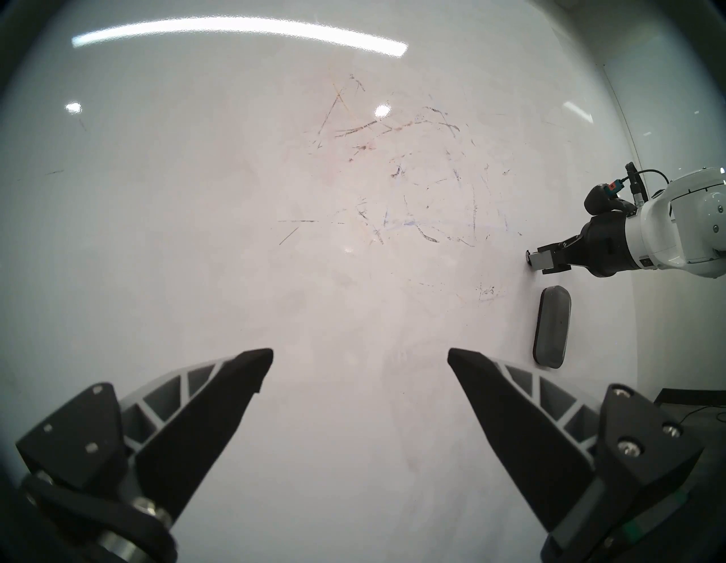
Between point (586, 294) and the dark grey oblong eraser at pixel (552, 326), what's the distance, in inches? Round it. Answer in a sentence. From point (586, 294) to the dark grey oblong eraser at pixel (552, 326) it is 6 in.
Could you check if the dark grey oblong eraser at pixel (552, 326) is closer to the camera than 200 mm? nope
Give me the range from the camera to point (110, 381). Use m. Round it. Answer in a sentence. In camera coordinates, point (110, 381) has a depth of 0.19 m.
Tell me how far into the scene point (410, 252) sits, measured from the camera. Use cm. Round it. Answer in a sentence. In camera coordinates, point (410, 252) has a depth of 32 cm.
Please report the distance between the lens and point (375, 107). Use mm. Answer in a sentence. In camera coordinates, point (375, 107) has a depth of 325 mm.
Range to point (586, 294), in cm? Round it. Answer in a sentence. Point (586, 294) is at a depth of 46 cm.
